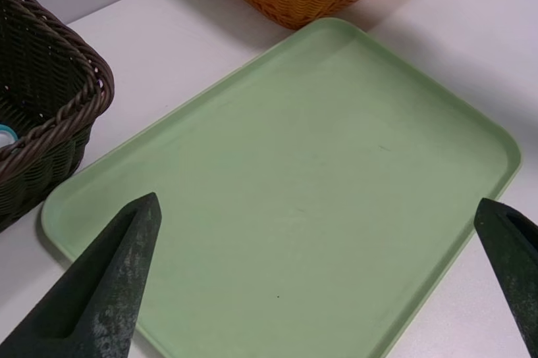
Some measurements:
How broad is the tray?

about 273 mm

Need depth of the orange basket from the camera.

about 434 mm

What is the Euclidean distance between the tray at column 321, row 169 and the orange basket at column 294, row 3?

about 184 mm

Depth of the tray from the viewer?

about 387 mm

